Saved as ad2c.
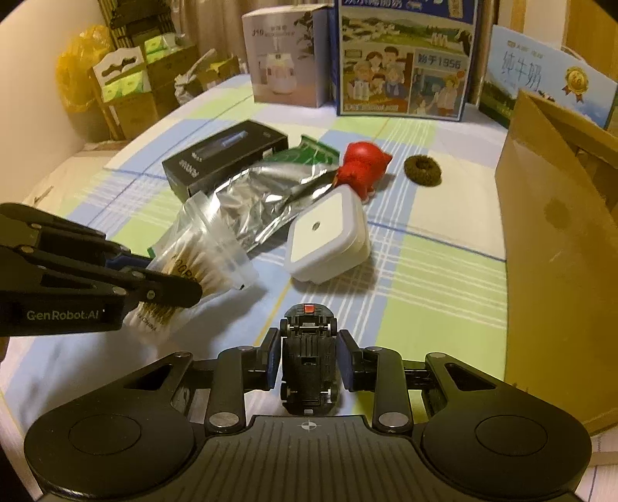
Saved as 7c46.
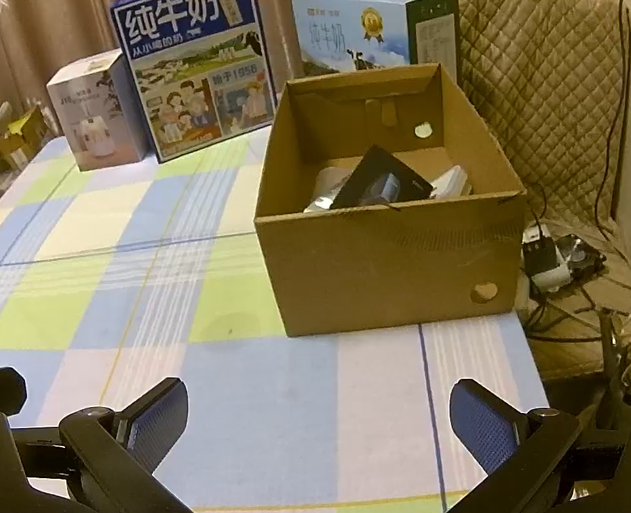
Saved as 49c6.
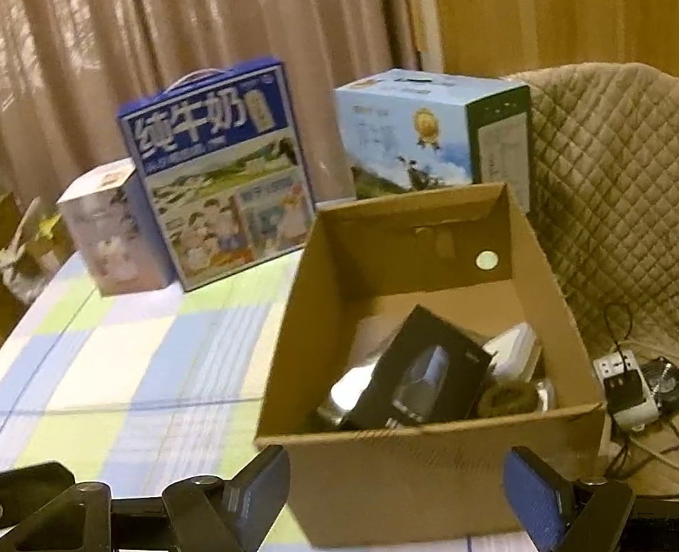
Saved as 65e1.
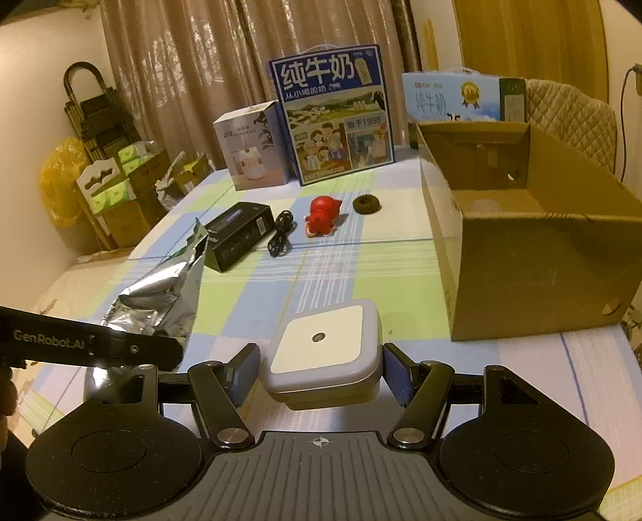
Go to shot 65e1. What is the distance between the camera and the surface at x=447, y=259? 25.8 cm
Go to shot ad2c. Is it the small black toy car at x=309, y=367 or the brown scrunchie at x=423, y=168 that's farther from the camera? The brown scrunchie
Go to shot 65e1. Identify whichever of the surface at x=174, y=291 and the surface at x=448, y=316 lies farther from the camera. The surface at x=448, y=316
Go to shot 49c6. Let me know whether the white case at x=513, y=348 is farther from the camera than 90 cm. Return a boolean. False
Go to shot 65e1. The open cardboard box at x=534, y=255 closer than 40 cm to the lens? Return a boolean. True
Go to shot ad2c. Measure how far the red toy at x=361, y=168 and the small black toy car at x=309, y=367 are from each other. 20.1 cm
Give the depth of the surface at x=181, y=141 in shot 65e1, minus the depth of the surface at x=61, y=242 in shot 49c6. 34.2 cm
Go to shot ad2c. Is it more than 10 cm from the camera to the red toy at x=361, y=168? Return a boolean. True
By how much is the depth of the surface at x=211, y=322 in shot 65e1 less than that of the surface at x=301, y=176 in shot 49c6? 37.6 cm
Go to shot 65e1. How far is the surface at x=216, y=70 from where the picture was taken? 132.4 cm
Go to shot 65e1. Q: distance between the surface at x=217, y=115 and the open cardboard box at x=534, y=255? 179.1 cm
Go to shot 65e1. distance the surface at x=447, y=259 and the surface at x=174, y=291 22.5 cm
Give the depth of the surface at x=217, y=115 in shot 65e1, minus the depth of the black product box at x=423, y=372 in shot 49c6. 112.3 cm
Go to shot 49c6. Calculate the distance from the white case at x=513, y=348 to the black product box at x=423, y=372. 9.1 cm
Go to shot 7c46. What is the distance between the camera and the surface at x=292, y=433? 36.5 cm
